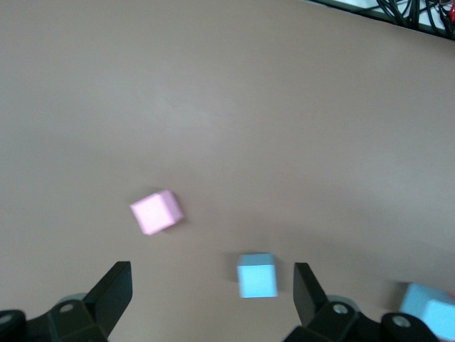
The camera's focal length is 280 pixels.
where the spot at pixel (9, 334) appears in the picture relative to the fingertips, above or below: below
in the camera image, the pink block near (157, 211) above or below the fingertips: above
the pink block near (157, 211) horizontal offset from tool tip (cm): left 12.6
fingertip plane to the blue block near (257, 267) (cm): 32.6
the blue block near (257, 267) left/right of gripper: right
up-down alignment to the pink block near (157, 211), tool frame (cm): down 4.0
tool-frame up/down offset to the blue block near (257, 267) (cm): down 13.6
